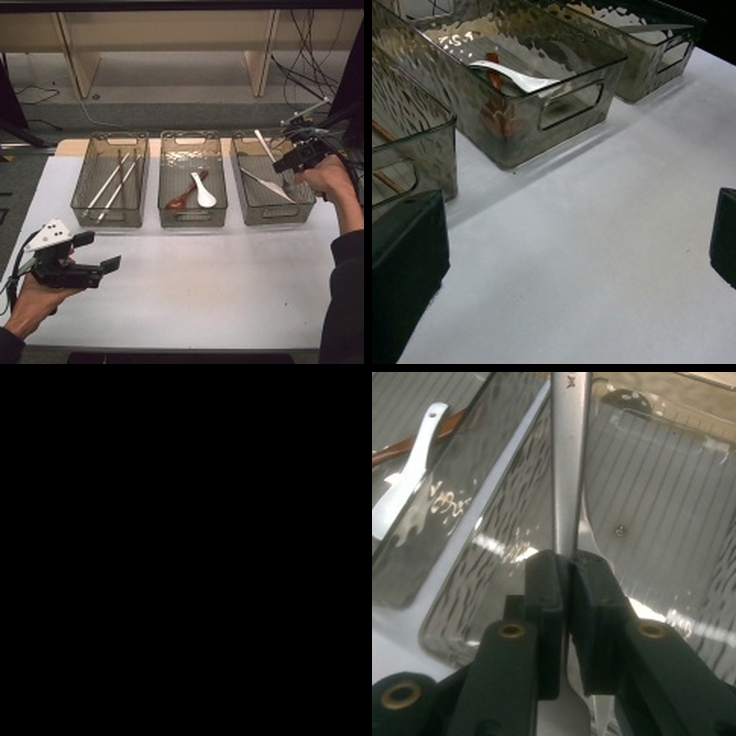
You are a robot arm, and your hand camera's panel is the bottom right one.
### What's nearer the camera in this picture, point 475,632 or point 595,436?
Point 475,632.

### Which one is closer up, point 429,565 or point 619,395?
Point 429,565.

### Along the viewing direction, how far away is point 450,688? Give it in cm.
Roughly 6.1 cm.

### Give me the depth of point 386,475. Give it in cm.
Roughly 27.2 cm.

### What's the camera depth reading for point 380,477? Give it in cm.
Roughly 27.1 cm.

